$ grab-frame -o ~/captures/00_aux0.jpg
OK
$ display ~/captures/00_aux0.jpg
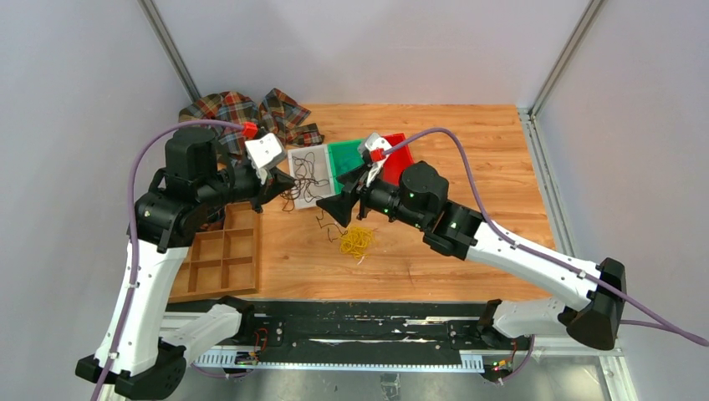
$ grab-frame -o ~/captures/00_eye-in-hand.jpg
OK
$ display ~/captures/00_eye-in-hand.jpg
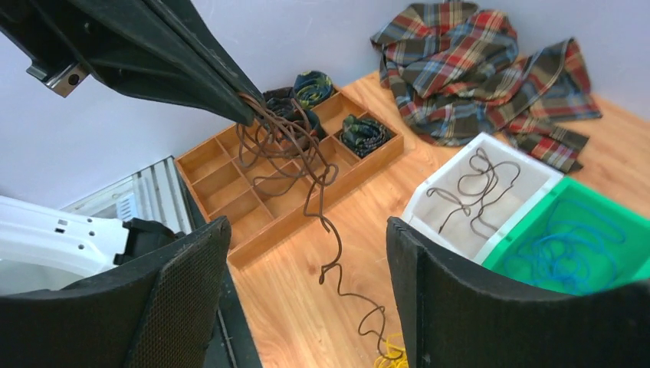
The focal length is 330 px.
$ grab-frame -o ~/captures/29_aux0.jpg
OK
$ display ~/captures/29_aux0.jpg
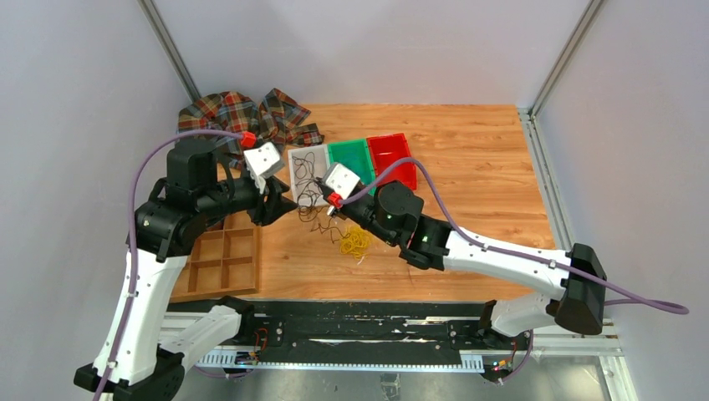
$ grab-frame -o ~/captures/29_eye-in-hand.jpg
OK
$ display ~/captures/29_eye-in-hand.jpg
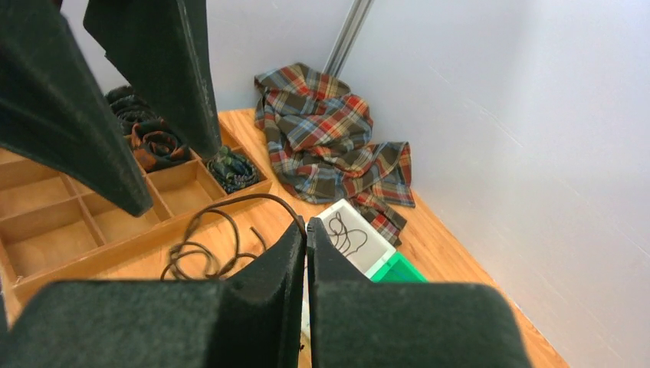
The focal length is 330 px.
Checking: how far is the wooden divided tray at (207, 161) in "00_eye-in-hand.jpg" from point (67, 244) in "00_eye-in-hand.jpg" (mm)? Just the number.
327
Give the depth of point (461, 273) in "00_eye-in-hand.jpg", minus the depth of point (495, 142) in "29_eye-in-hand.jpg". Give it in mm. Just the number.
-526
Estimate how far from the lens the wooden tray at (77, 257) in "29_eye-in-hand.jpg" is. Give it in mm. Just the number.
371
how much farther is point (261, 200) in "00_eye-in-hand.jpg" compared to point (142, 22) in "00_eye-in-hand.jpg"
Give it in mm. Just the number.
444
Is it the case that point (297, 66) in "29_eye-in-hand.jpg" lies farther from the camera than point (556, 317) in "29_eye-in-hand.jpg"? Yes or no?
yes
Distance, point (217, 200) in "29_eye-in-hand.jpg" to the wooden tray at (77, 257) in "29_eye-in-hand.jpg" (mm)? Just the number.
183
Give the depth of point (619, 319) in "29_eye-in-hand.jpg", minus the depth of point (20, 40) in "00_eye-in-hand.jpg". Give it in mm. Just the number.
383
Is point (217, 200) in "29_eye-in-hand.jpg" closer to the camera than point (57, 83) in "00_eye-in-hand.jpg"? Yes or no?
no
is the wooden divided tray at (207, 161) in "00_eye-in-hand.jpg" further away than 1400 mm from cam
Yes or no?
no
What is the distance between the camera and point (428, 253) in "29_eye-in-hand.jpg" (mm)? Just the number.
651
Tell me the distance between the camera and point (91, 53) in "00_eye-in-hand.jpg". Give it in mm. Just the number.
151
